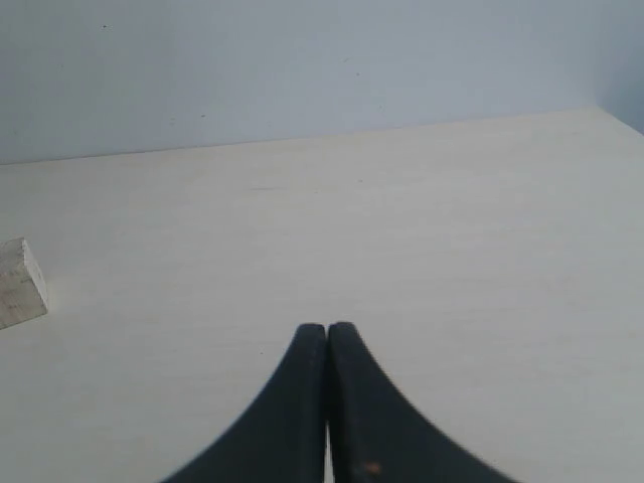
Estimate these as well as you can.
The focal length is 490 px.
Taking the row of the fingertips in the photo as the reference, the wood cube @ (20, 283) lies above it.
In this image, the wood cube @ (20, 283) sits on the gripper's left.
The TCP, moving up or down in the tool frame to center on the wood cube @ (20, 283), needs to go 11.1 centimeters down.
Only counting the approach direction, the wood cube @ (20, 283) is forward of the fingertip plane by 25.7 centimeters.
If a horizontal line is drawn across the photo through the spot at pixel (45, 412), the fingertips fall above it.
